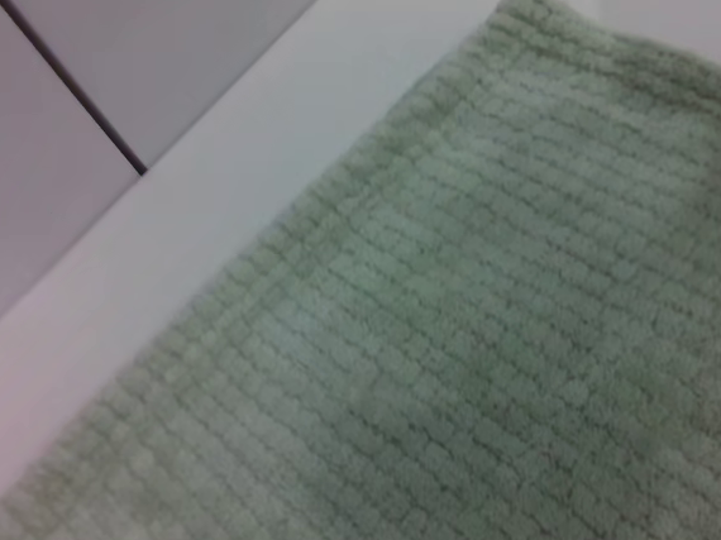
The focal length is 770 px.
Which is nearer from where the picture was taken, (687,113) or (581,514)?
(581,514)

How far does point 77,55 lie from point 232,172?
0.073 m

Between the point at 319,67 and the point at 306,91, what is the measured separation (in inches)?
0.56

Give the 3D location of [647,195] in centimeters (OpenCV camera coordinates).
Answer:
(9.8, -2.6, 26.5)

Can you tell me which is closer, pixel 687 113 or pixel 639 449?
pixel 639 449

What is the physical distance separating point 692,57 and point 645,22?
3.4 cm

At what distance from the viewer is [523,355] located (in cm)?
24.7

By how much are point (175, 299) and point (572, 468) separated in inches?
6.24

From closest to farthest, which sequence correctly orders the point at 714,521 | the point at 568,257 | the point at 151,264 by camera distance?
the point at 714,521 → the point at 568,257 → the point at 151,264

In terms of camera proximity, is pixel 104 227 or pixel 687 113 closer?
pixel 687 113

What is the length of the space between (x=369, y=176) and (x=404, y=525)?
0.131 metres

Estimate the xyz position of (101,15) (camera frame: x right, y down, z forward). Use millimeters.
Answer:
(-95, -94, 288)

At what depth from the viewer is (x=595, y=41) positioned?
299mm

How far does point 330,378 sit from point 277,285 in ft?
0.145

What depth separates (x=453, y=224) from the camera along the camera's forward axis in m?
0.279

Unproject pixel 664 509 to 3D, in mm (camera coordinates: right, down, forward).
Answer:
(85, 67, 215)

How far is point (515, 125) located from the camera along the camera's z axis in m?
0.293

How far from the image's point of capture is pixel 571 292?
0.833 ft

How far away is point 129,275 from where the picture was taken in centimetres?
31.0

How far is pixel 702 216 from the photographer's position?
0.837 ft

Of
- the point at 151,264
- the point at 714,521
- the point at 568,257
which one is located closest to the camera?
the point at 714,521

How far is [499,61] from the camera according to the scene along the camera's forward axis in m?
0.311

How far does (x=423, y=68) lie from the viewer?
0.324m
